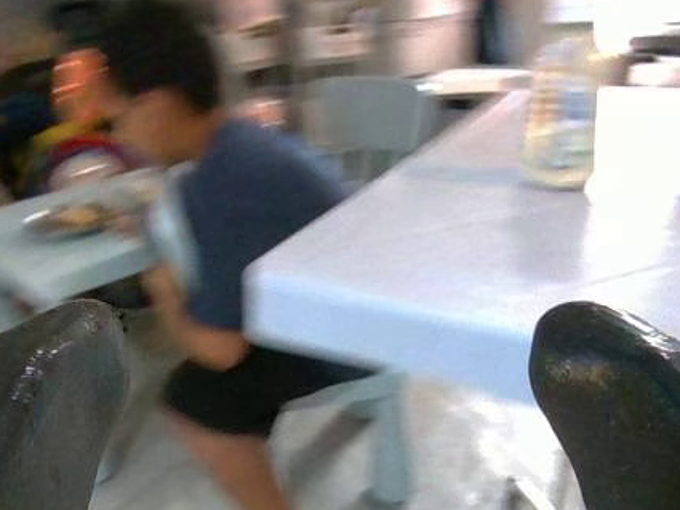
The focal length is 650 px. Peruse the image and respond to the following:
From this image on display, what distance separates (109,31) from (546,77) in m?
0.61

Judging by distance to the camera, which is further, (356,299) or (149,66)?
(149,66)

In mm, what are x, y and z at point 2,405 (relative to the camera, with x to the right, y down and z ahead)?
(-34, 15, 63)

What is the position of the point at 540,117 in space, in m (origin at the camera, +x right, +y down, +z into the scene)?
(0.144, -0.099, 0.491)

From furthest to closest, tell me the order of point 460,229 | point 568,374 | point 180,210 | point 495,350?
1. point 180,210
2. point 460,229
3. point 495,350
4. point 568,374

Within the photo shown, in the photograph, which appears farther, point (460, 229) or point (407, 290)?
point (460, 229)

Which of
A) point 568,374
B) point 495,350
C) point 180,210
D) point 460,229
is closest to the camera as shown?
point 568,374

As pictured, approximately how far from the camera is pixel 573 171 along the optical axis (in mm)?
494

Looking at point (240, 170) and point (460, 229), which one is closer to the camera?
point (460, 229)

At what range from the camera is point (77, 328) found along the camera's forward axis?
0.08 meters

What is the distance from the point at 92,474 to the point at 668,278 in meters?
0.35

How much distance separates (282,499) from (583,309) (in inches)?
37.70

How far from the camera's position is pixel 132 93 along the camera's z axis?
0.85 m

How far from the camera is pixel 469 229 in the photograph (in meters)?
0.45

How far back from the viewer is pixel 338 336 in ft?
1.13

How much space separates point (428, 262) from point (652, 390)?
0.32 m

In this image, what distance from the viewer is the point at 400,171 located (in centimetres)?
59.4

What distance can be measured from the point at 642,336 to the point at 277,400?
82.2 centimetres

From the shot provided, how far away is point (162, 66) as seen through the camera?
0.85m

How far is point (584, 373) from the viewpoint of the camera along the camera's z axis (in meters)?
0.09

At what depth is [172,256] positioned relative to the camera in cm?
85.3

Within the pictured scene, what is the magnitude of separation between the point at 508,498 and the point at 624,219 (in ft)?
2.85

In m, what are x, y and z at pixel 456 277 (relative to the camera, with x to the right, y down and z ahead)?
(0.065, 0.013, 0.373)
